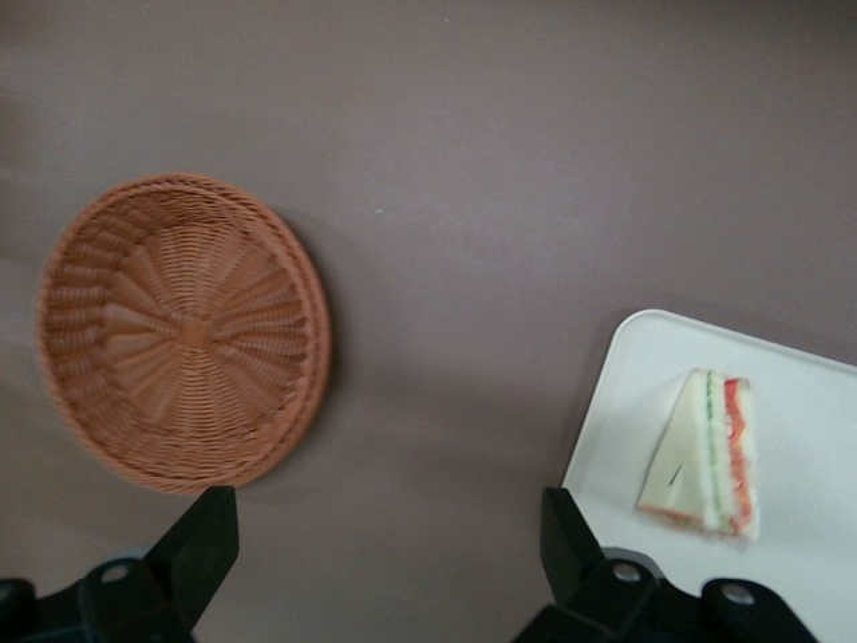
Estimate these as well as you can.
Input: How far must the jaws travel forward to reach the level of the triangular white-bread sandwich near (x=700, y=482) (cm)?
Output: 23.8 centimeters.
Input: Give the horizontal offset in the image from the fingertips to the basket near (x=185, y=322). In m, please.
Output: 0.229 meters to the left.
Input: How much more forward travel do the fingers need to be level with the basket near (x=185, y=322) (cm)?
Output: 35.3 centimeters.
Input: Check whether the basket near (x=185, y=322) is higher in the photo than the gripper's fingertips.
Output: Yes.
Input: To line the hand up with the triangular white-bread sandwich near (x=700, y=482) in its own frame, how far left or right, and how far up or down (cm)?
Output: 23.1 centimeters to the right and 11.4 centimeters down.
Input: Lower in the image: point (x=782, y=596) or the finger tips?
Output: Point (x=782, y=596).
